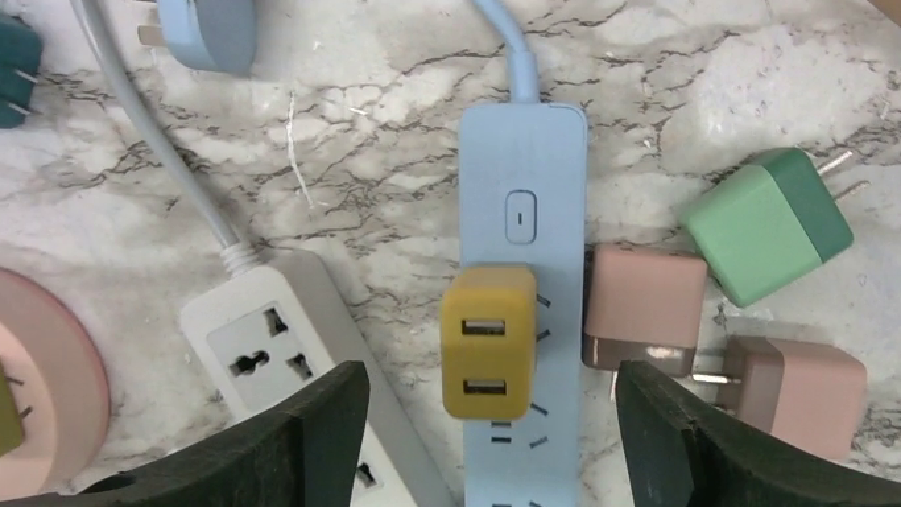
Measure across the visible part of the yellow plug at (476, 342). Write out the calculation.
Real size ≈ 2.7 cm
Opposite edges: (441, 342), (534, 342)
Apparent size = 534 − 441 = 93 px
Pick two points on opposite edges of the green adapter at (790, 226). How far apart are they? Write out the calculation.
Real size ≈ 4.3 cm
Opposite edges: (750, 161), (816, 267)
Apparent size = √((816 − 750)² + (267 − 161)²) = 125 px
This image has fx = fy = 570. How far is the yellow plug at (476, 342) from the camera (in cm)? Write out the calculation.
Depth = focal length × real size / apparent size = 570 × 2.7 / 93 = 16.5 cm
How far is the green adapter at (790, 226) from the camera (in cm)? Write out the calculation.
Depth = focal length × real size / apparent size = 570 × 4.3 / 125 = 19.6 cm
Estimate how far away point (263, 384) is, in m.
0.22
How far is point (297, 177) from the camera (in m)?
0.23
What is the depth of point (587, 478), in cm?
25.1
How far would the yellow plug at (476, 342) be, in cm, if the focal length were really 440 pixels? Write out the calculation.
Depth = focal length × real size / apparent size = 440 × 2.7 / 93 = 12.8 cm
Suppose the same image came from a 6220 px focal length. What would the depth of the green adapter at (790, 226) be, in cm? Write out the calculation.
Depth = focal length × real size / apparent size = 6220 × 4.3 / 125 = 214.0 cm
